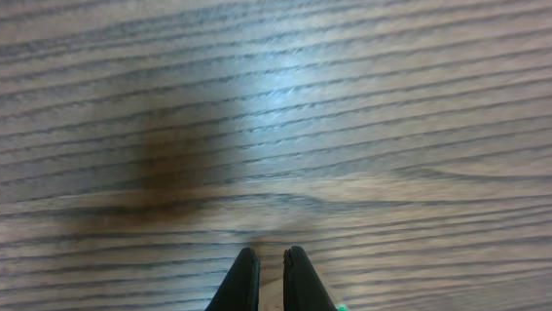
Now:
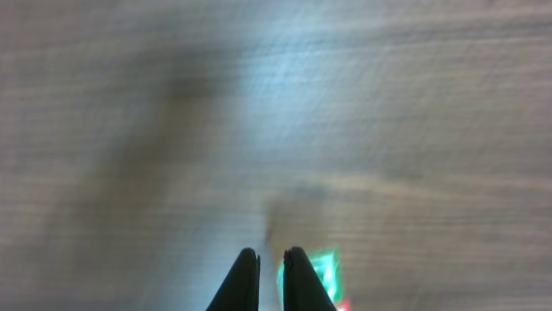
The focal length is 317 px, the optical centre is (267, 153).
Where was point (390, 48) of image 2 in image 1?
[379, 7]
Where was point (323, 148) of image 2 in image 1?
[308, 145]
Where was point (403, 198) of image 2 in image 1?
[421, 200]
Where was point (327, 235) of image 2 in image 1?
[328, 261]
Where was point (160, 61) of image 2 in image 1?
[73, 48]
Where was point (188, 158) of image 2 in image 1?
[125, 176]
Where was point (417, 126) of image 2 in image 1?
[425, 104]
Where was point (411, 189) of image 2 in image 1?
[429, 187]
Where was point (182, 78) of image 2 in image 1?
[106, 68]
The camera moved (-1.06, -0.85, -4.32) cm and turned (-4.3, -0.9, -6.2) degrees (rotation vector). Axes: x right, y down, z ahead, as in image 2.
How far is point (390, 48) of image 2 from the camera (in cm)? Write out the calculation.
Same point in image 1: (379, 7)
Lens distortion: small
Without the rotation = (379, 7) rotated by (4.3, 0.9, 6.2) degrees = (406, -10)
Parallax in y = -10 − 48 = -58 px
Pixels from centre = -10 − 153 = -163 px
Depth = (focal length × move down − pixels from centre × move ahead) ÷ parallax = (317 × (-0.85) − (-163) × (-4.32)) ÷ (-58) = (-269.45 − 704.16) ÷ (-58) = -973.61 ÷ (-58) = 16.8 cm
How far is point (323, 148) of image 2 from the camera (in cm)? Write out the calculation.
Same point in image 1: (308, 145)
Lens distortion: small
Without the rotation = (308, 145) rotated by (4.3, 0.9, 6.2) degrees = (315, 126)
Parallax in y = 126 − 148 = -22 px
Pixels from centre = 126 − 153 = -27 px
Depth = (focal length × move down − pixels from centre × move ahead) ÷ parallax = (317 × (-0.85) − (-27) × (-4.32)) ÷ (-22) = (-269.45 − 116.64) ÷ (-22) = -386.09 ÷ (-22) = 17.5 cm
